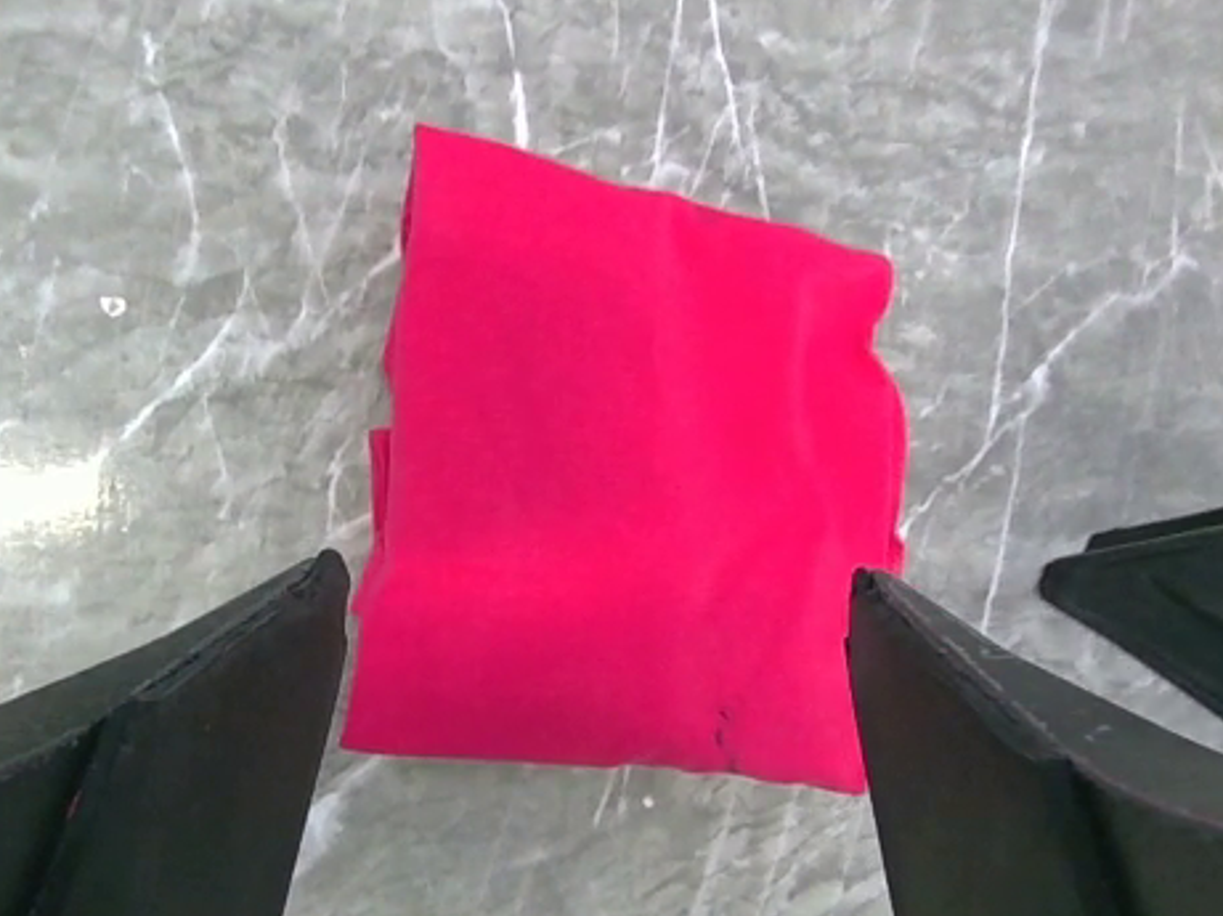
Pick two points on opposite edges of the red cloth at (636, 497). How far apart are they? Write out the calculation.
Real span ≈ 20.7 cm
Edge pixels: (610, 762), (666, 194)
Span in the image = √((666 - 610)² + (762 - 194)²) = 571 px
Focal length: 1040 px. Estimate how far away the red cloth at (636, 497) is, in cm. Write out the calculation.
Distance from the camera = focal length × real span / span in the image = 1040 × 20.7 / 571 = 37.7 cm
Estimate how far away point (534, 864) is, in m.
0.37
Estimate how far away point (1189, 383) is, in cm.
56.6
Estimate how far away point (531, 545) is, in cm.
35.5
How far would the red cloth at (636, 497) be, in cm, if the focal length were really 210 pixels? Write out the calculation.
Distance from the camera = focal length × real span / span in the image = 210 × 20.7 / 571 = 7.6 cm
